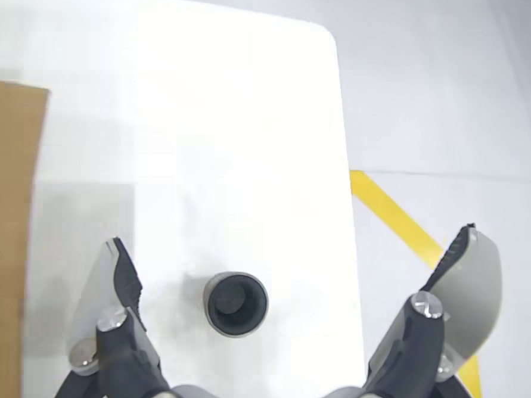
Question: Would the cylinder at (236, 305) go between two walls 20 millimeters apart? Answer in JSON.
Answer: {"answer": false}

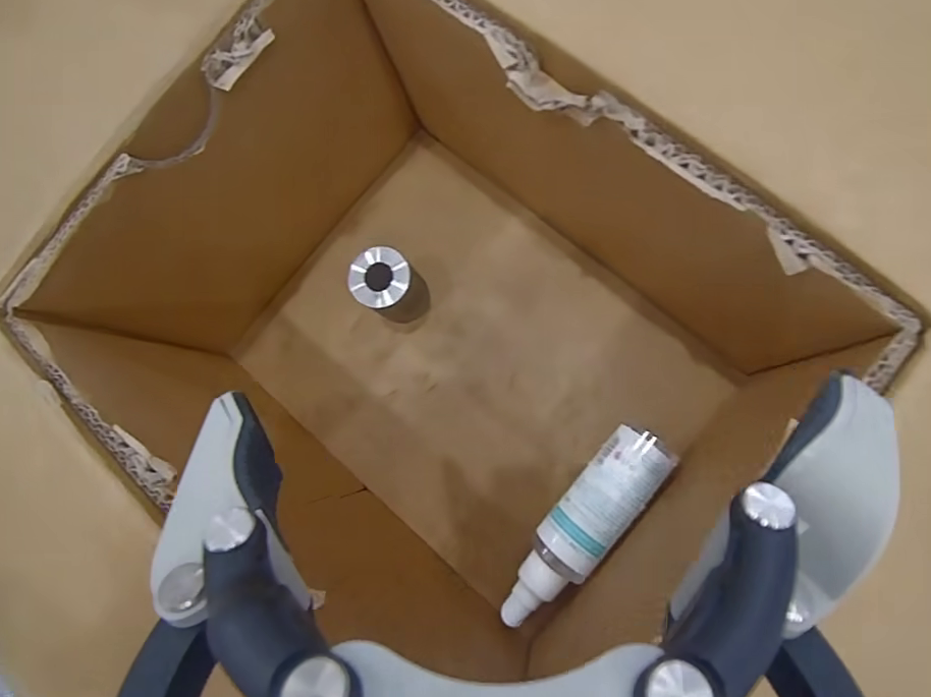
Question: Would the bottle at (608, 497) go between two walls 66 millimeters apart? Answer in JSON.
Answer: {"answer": true}

